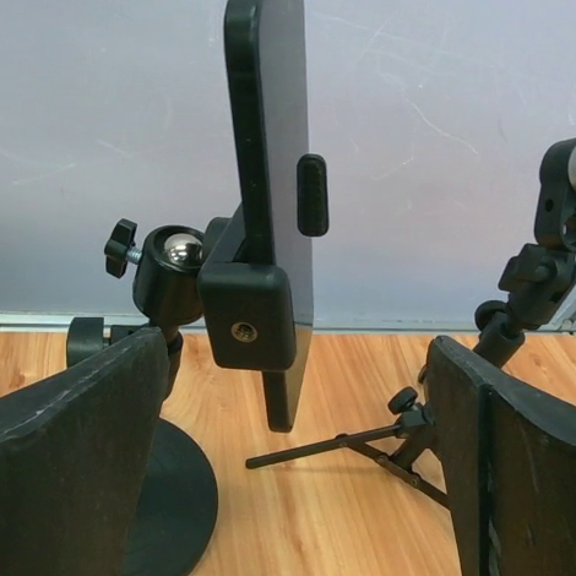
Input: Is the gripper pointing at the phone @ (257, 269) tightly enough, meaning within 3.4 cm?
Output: Yes.
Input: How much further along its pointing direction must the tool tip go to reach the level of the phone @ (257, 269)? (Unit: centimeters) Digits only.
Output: 1.2
